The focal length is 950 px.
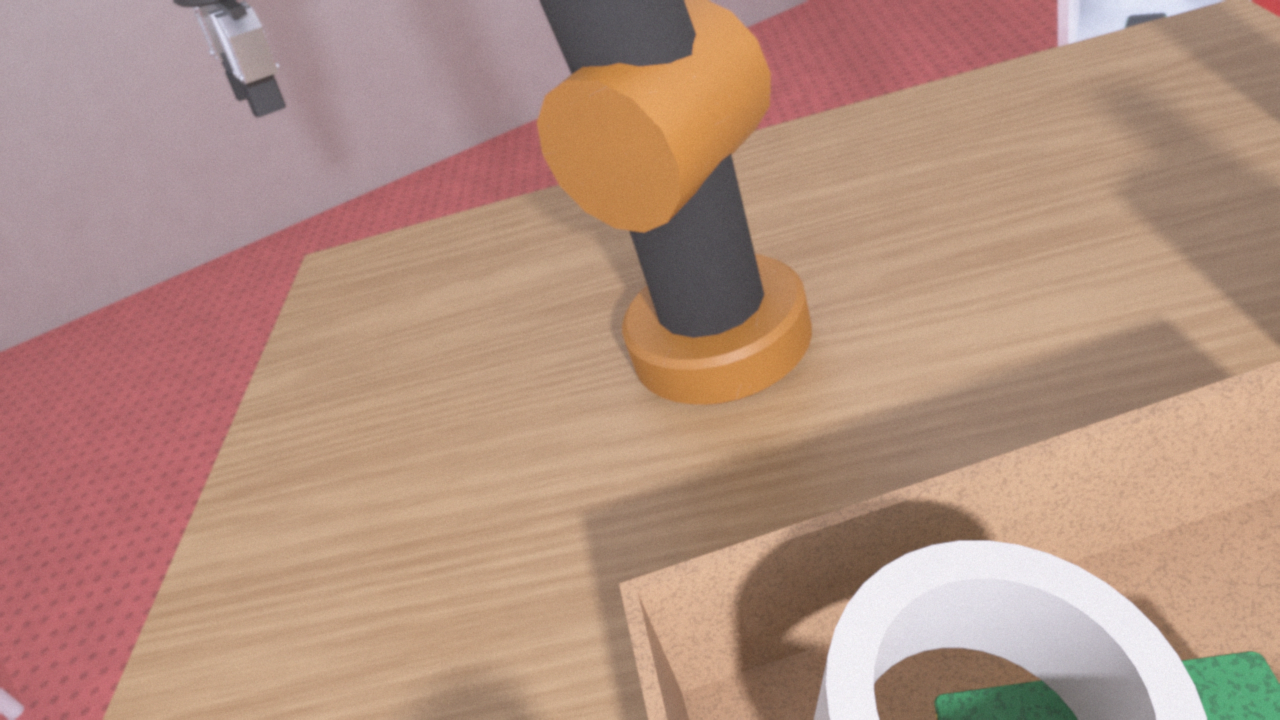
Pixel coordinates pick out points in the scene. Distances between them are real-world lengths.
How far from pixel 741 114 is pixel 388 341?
0.34 meters

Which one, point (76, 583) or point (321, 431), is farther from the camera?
point (76, 583)

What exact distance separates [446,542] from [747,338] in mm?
202

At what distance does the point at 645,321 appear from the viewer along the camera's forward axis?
1.886 ft

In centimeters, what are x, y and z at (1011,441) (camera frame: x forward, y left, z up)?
(47.2, -18.5, -4.1)

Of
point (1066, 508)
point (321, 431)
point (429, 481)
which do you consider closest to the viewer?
point (1066, 508)

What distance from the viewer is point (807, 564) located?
0.38 metres

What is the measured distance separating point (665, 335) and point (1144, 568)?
27.3 centimetres

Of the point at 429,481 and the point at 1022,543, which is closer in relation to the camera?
the point at 1022,543

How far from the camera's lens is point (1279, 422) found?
379mm

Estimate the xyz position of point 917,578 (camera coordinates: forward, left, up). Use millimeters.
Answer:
(292, -85, -67)

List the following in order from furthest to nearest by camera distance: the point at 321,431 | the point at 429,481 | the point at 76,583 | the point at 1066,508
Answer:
the point at 76,583 → the point at 321,431 → the point at 429,481 → the point at 1066,508

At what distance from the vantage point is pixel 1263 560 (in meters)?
0.38

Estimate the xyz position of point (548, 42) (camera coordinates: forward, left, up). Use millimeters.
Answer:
(2981, 287, 995)

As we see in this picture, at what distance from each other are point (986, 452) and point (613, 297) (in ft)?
0.95

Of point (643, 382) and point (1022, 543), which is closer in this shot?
point (1022, 543)

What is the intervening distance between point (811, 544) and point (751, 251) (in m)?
0.22

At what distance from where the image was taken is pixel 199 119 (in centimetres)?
271.9

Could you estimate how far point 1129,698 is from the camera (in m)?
0.28

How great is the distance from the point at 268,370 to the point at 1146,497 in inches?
23.32

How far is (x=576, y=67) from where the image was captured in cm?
46.4

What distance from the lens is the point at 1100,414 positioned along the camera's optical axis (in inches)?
18.52

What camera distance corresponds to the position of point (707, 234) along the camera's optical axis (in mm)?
507
